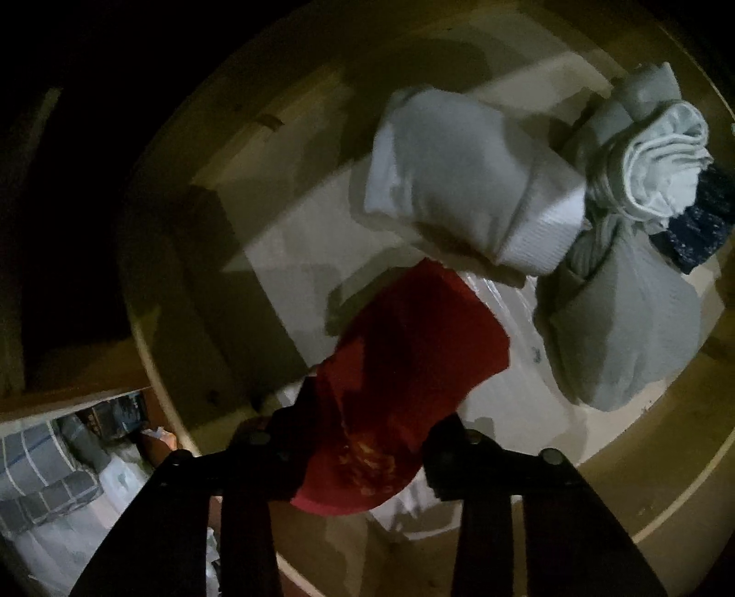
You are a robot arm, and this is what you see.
**If you measured from the camera, would the surface at x=149, y=303 or the surface at x=181, y=224 be closer?**
surface at x=149, y=303

**Figure out whether the surface at x=279, y=359 or the surface at x=497, y=194 is nearer the camera.**
surface at x=497, y=194

**Distance, the surface at x=497, y=194 to the surface at x=149, y=303 in cm? No need to be exact. Just the number.**
14

